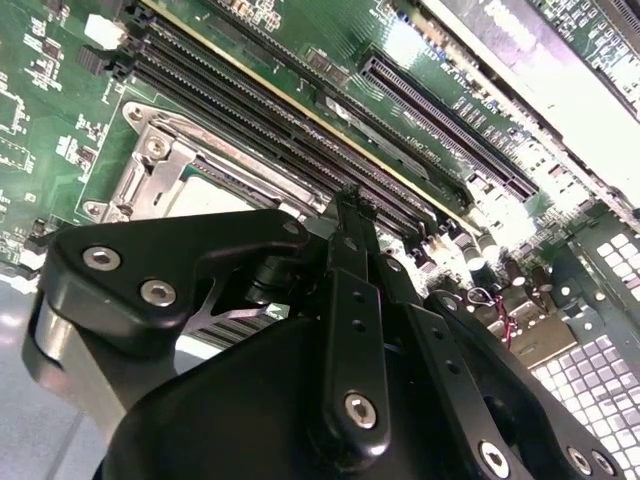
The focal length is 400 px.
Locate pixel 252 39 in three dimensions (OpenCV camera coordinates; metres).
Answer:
(-0.022, -0.066, 0.131)

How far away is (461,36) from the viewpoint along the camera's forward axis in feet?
0.228

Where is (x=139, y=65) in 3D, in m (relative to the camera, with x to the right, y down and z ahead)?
(-0.061, -0.059, 0.134)

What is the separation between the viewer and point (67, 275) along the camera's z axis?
0.216ft

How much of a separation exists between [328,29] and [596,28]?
8.9 cm

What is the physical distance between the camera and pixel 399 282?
11.8 cm

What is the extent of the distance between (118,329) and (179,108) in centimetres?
10.8

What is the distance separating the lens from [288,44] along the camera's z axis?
0.443ft

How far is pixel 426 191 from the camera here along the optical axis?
151 millimetres

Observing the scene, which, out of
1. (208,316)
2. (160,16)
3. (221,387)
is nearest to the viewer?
(221,387)

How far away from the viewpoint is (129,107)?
15.0 centimetres

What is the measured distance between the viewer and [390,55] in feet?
0.450

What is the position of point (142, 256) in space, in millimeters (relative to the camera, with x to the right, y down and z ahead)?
(-34, 4, 77)

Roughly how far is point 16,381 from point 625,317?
267 millimetres

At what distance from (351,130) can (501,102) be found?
63 millimetres

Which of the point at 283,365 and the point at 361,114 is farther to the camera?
the point at 361,114

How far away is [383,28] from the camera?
132 millimetres

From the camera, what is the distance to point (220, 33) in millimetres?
130

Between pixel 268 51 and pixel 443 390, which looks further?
pixel 268 51

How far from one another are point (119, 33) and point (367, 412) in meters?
0.126

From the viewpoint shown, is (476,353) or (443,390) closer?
(443,390)

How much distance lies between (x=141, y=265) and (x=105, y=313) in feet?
0.038

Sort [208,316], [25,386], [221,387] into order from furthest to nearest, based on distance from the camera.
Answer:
[25,386], [208,316], [221,387]
